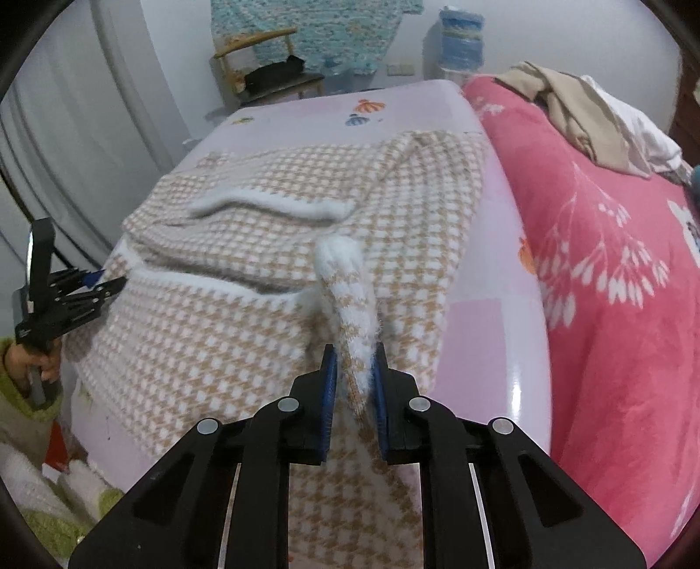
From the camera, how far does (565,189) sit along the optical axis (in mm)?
202

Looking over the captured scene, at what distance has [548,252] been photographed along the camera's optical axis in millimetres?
192

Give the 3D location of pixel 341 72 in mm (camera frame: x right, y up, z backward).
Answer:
(-99, 1289, -1232)

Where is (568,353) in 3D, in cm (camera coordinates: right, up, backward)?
(15.1, -4.7, -14.5)

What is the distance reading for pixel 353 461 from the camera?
0.405 feet

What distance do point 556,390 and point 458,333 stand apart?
0.089 meters

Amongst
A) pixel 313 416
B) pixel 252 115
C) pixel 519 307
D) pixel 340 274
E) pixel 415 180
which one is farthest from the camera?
pixel 252 115

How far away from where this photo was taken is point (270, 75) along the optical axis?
89.2cm

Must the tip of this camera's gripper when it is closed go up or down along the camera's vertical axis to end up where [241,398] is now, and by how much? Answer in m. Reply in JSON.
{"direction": "down", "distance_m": 0.035}

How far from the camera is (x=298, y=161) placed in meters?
0.244

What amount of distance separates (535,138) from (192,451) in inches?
16.51

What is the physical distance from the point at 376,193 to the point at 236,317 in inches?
5.84

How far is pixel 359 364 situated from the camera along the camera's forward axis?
0.104 m

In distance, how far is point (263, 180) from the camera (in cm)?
23.3

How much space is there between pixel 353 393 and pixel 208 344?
0.123m

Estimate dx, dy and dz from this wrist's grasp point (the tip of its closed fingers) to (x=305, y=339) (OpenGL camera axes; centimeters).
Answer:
(-3.4, 0.5, -3.1)

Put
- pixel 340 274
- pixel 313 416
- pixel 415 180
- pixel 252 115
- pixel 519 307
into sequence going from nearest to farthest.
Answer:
1. pixel 313 416
2. pixel 340 274
3. pixel 519 307
4. pixel 415 180
5. pixel 252 115

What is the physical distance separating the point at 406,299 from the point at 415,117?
0.354 meters

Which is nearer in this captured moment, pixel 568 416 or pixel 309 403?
pixel 309 403

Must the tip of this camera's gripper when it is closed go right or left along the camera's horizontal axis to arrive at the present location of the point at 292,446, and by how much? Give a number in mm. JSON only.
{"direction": "left", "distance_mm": 19}

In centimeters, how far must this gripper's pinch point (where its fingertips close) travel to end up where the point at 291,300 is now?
6.8

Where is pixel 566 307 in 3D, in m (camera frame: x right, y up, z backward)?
(0.160, -0.015, -0.161)

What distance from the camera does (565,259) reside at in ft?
0.578

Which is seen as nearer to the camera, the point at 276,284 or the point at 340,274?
the point at 340,274

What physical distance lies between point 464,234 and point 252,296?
6.15 inches

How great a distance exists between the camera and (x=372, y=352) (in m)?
0.108

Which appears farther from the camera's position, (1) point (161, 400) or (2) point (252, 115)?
(2) point (252, 115)
